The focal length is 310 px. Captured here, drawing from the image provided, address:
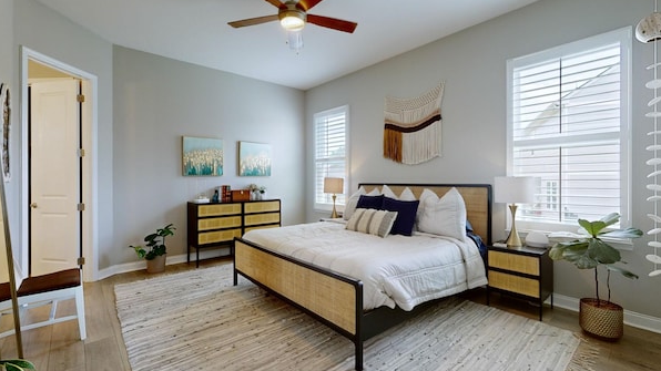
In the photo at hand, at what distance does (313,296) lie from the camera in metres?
2.43

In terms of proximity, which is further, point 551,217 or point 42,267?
point 42,267

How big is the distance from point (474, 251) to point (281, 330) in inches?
77.1

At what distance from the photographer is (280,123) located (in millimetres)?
5793

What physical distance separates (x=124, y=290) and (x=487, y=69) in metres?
4.81

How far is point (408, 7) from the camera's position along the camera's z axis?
3118 millimetres

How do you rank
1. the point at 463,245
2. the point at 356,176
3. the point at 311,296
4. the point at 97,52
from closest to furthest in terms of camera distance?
the point at 311,296 < the point at 463,245 < the point at 97,52 < the point at 356,176

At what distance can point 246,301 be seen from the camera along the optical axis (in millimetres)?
3137

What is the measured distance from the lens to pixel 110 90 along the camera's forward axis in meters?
4.02

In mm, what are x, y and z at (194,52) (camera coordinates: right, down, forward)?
(-1920, -1882, 4285)

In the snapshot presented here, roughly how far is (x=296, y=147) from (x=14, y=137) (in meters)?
3.95

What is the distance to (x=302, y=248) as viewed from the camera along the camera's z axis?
2.77m

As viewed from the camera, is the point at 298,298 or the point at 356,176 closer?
the point at 298,298

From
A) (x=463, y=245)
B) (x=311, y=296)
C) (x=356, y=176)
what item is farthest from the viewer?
(x=356, y=176)

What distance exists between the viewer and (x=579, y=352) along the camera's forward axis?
2.21 metres

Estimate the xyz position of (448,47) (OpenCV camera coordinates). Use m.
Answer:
(1.48, -1.74, 3.81)

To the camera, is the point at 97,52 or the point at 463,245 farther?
the point at 97,52

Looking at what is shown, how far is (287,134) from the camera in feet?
19.4

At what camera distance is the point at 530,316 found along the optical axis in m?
2.80

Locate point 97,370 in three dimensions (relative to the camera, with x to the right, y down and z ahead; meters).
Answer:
(-1.54, 1.22, 2.04)

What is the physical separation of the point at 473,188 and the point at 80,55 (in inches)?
192

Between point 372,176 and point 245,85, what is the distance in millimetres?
2712

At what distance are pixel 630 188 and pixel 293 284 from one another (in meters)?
2.97
